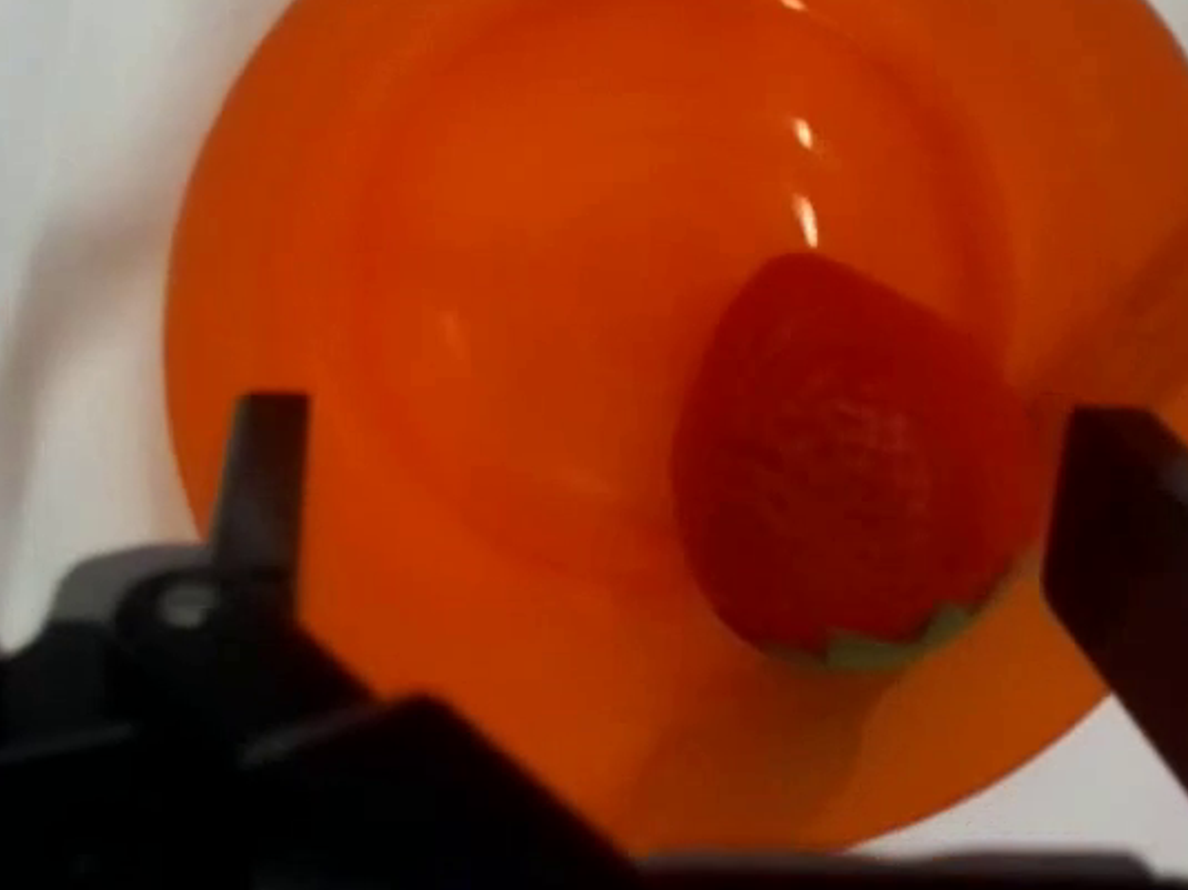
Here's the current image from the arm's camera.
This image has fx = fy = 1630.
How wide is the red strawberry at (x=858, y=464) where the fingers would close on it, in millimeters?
Something like 40 mm.
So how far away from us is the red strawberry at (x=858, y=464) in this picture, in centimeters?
Depth: 18.0 cm.
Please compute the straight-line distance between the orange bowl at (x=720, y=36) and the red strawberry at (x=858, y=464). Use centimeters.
About 5.2 cm.
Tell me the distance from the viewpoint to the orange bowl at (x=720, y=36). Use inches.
It's 7.5 in away.
